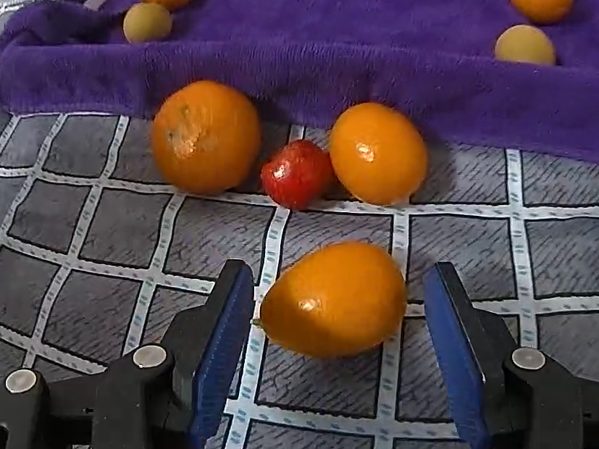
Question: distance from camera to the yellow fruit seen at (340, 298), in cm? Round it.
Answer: 11 centimeters

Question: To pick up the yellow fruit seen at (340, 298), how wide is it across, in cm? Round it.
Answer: 4 centimeters

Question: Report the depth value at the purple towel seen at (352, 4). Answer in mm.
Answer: 221 millimeters

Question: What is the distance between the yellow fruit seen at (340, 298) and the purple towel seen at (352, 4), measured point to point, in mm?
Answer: 159 millimeters

